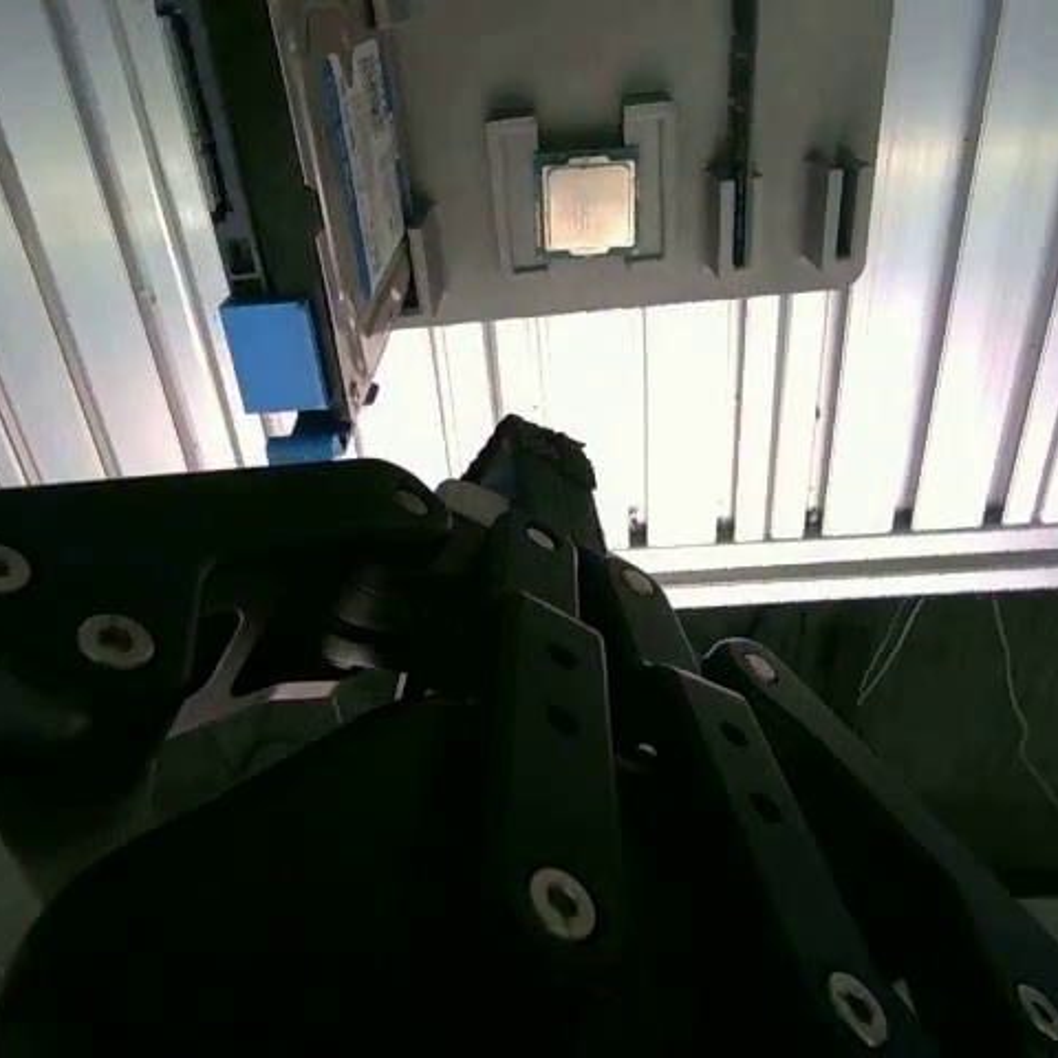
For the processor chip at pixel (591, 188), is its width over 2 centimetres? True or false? True.
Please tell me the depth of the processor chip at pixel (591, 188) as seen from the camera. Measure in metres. Along the camera's viewing axis, the processor chip at pixel (591, 188) is 0.309 metres out.
